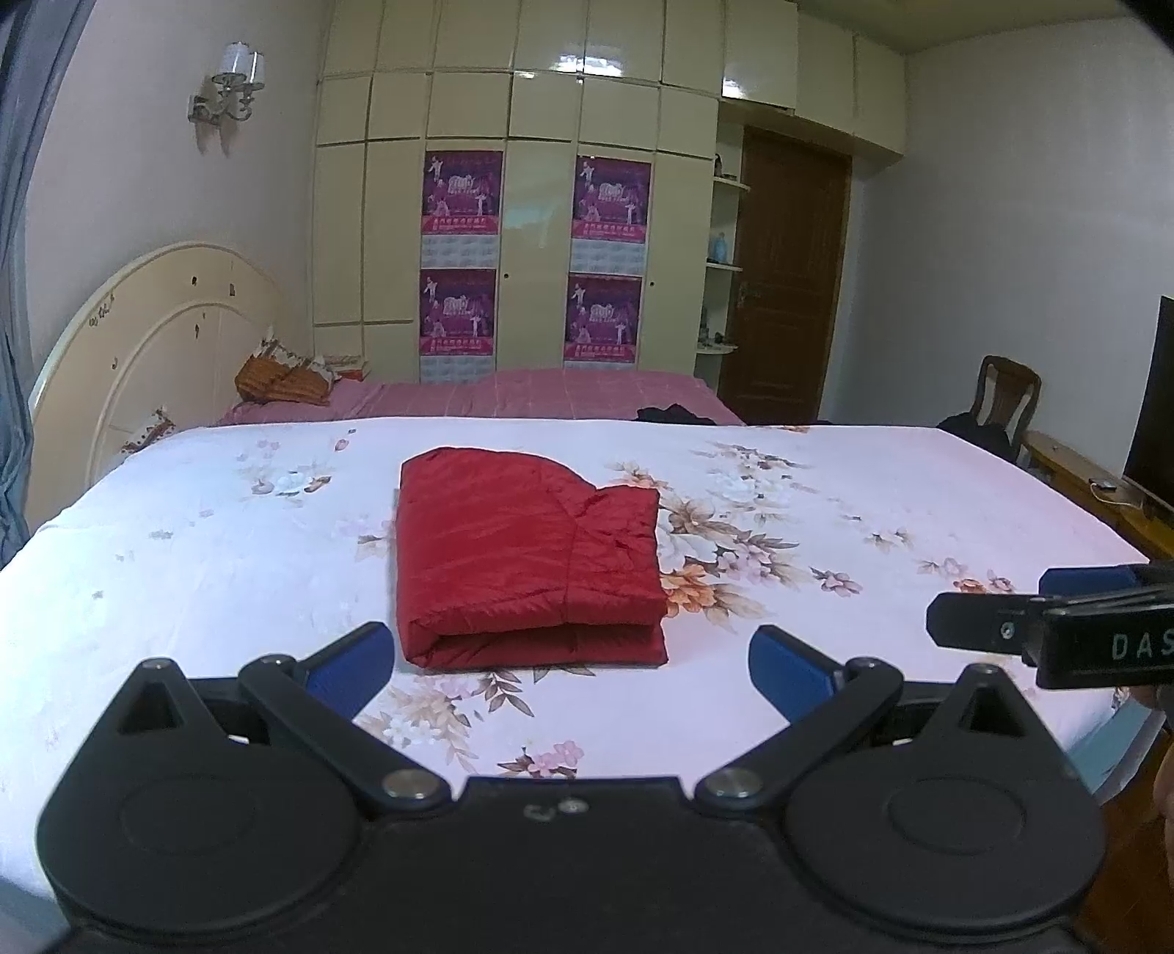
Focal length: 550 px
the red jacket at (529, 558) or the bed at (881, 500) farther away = bed
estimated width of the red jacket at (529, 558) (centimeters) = 24.1
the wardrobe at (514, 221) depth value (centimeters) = 248.5
